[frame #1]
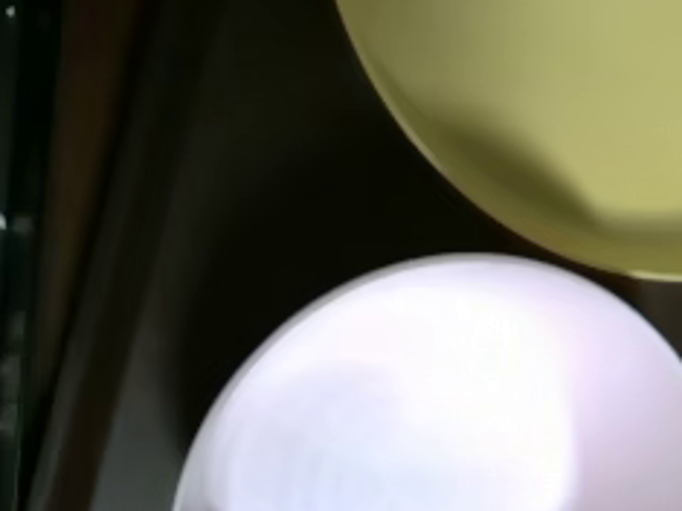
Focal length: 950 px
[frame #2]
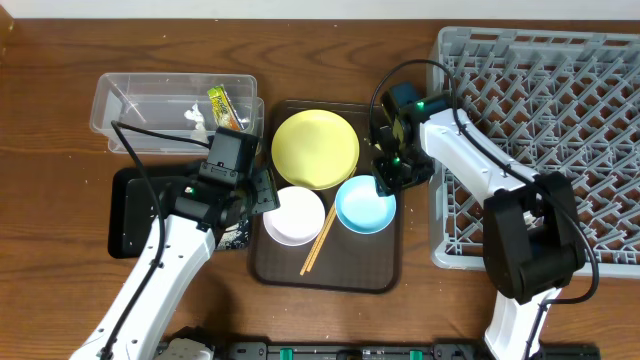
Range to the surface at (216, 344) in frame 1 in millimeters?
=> 223 millimetres
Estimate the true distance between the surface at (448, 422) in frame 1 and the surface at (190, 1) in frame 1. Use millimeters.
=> 119 millimetres
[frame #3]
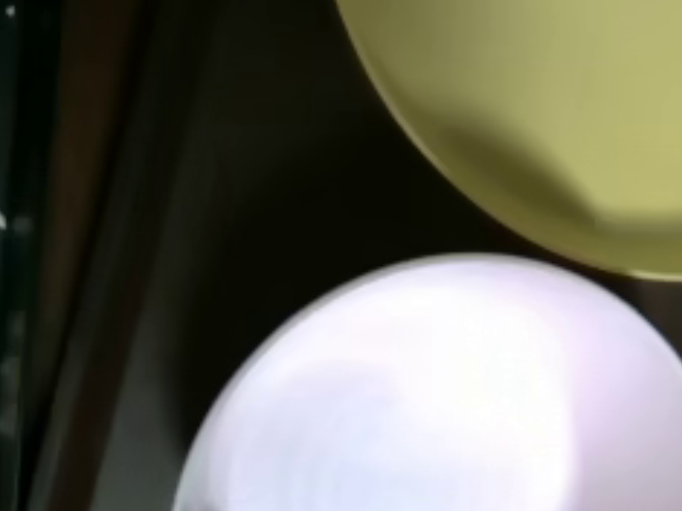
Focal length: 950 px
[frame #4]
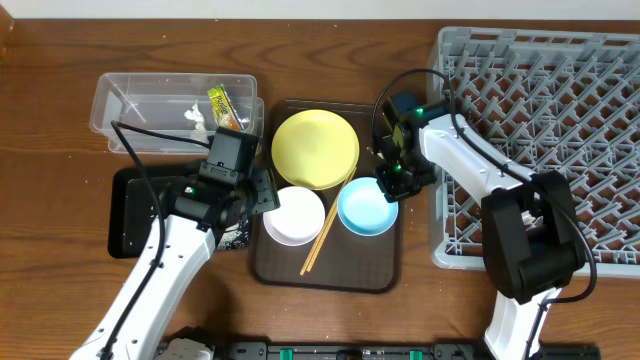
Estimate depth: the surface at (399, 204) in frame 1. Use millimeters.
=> 234 millimetres
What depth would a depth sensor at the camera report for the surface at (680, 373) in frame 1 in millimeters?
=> 202 millimetres
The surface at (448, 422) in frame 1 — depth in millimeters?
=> 237 millimetres
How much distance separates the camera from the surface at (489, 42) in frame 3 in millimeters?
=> 235 millimetres
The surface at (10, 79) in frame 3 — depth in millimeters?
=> 207 millimetres
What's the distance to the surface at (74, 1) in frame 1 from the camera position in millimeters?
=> 209 millimetres
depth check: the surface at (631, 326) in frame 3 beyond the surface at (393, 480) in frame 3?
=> no
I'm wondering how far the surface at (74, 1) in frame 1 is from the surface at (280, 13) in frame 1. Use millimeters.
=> 48 millimetres
